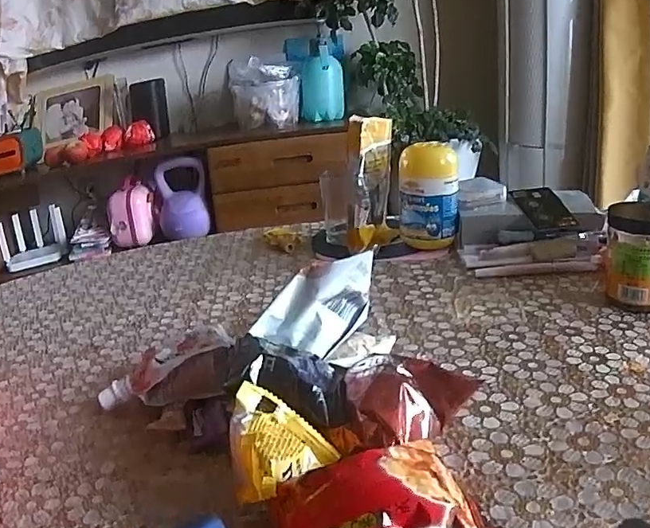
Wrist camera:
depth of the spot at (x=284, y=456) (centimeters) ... 26.7
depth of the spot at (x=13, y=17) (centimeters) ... 172.1
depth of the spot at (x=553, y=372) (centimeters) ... 38.6
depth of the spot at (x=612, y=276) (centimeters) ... 47.2
